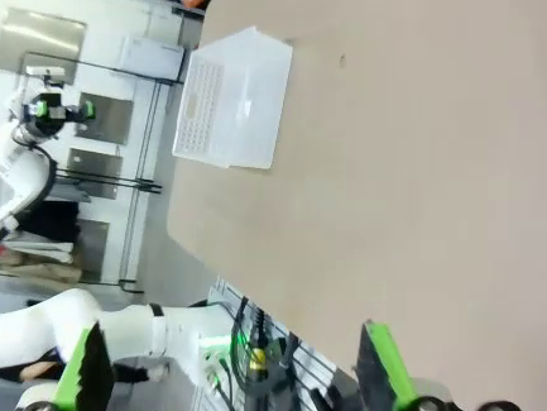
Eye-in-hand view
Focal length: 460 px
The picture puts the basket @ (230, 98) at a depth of 85.0cm.
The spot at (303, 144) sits 62.0cm from the camera.
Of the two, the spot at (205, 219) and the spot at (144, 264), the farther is the spot at (144, 264).
